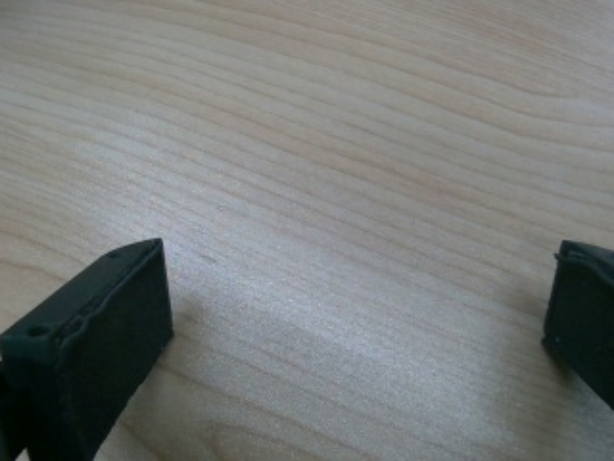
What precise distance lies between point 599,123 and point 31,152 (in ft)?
0.571

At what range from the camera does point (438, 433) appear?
0.089 metres

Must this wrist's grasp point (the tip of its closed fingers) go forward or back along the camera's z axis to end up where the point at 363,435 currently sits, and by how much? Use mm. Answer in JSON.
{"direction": "back", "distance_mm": 23}

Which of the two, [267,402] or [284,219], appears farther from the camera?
[284,219]

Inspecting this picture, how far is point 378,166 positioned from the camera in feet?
0.397

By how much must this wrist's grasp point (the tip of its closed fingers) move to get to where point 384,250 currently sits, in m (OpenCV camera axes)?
(0.008, -0.003, -0.003)

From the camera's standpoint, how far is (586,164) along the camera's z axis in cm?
11.9

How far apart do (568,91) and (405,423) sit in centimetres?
11.6

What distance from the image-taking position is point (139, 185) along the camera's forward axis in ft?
0.395

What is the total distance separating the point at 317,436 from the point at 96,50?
0.143 m

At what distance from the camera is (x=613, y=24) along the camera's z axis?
0.146 metres

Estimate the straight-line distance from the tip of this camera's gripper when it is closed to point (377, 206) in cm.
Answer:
1.7

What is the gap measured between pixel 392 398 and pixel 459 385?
0.016 meters

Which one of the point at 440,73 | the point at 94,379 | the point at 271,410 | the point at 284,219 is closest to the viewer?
the point at 94,379

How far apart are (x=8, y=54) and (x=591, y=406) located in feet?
0.664

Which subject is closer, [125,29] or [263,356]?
[263,356]

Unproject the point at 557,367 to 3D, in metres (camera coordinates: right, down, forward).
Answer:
(0.058, 0.032, 0.094)

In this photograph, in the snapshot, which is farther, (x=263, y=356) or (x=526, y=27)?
(x=526, y=27)

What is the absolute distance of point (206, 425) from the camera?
91 millimetres

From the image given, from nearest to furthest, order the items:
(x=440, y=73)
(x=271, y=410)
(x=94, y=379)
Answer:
1. (x=94, y=379)
2. (x=271, y=410)
3. (x=440, y=73)

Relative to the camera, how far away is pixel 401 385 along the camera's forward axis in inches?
3.69

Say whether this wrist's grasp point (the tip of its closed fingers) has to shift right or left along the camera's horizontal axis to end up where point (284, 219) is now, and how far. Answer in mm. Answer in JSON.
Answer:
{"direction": "left", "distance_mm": 18}

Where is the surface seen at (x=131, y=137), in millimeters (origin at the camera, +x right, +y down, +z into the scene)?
(-54, -28, 128)

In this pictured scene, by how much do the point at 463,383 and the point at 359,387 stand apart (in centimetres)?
2.4

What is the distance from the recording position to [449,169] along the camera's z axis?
120 mm

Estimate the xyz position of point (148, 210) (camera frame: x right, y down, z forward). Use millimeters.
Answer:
(-44, -6, 117)

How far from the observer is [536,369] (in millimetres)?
94
